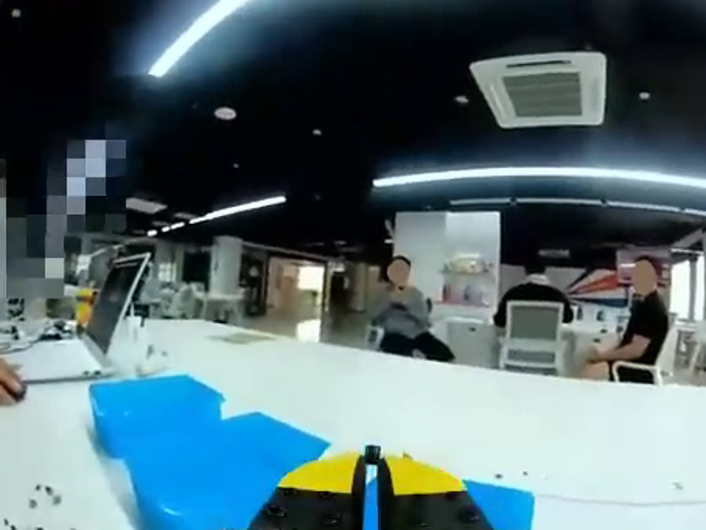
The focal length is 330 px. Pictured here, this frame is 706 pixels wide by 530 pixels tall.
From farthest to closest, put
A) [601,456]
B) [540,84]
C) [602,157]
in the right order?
[602,157], [540,84], [601,456]

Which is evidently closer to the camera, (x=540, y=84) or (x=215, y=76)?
(x=540, y=84)

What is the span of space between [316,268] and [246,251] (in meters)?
1.149

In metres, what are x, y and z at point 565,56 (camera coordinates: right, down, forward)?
(1.271, -1.354, 1.419)

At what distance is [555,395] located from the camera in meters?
0.557

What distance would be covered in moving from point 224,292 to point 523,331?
411.1cm

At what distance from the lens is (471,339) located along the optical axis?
9.325 ft

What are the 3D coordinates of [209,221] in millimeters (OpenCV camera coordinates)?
(-2303, -741, 4914)

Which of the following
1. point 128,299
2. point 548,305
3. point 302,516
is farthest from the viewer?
point 548,305

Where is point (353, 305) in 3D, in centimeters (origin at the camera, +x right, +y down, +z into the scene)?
(1.0, 54.1, 439.9)

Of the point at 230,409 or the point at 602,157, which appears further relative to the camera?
the point at 602,157

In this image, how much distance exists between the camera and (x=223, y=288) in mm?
4746

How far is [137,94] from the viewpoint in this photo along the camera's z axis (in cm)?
235.0

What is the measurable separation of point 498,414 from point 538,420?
2.88 inches

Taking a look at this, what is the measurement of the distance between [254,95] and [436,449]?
10.104 feet

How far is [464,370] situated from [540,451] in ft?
1.613

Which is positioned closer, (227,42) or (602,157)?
(227,42)

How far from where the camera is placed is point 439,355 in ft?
8.681

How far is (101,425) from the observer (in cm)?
24.9

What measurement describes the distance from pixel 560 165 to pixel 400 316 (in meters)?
2.529

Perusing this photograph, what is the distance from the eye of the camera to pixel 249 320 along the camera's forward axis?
15.247ft

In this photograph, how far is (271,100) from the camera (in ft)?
8.922

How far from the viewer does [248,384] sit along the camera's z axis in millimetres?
590
